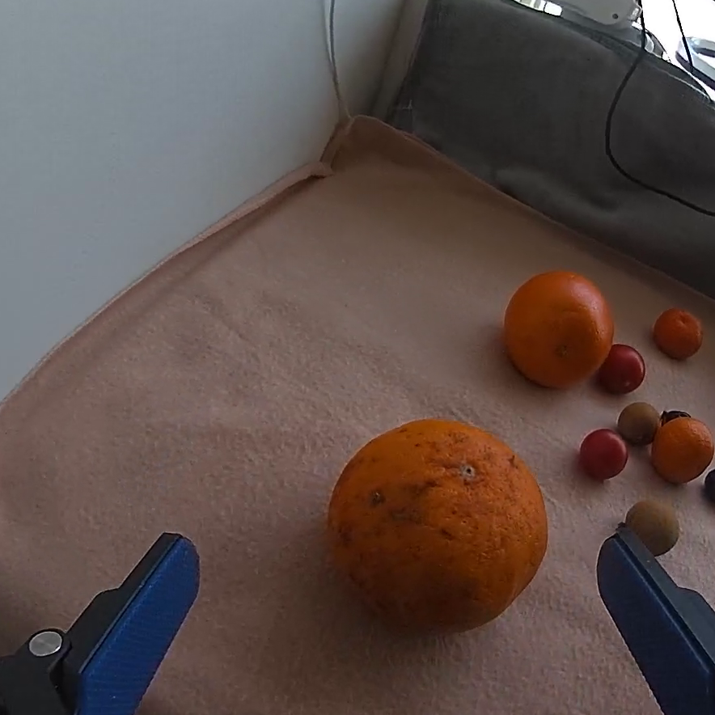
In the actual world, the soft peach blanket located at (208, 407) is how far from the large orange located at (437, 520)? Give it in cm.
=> I get 11.4 centimetres.
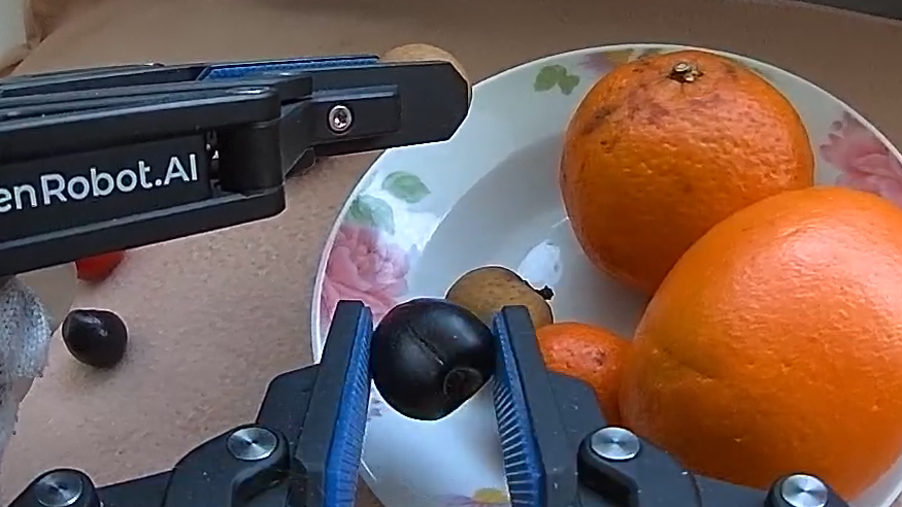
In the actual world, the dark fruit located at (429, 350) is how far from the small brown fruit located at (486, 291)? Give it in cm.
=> I get 6.0 centimetres.
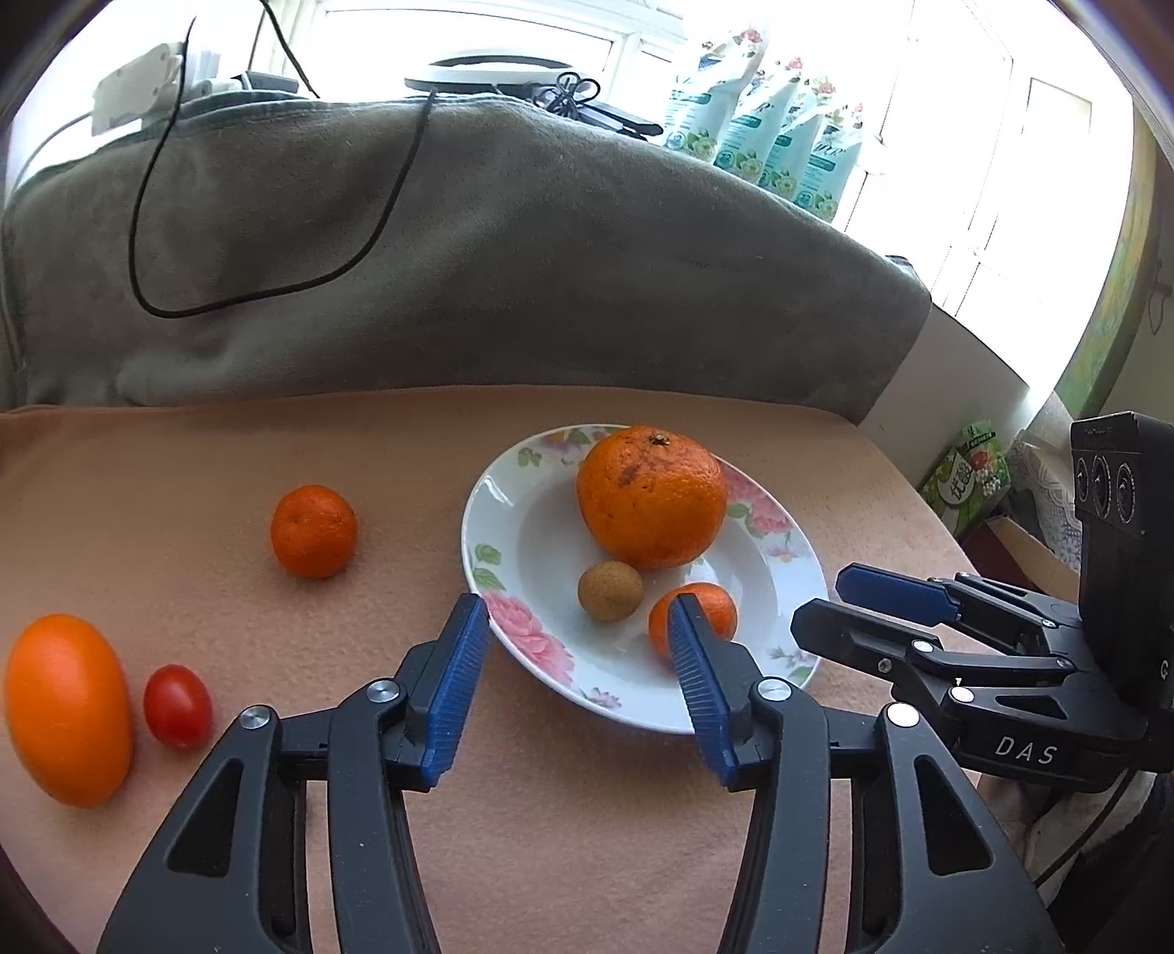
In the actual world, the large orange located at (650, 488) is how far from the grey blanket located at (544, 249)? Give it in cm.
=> I get 14.3 centimetres.
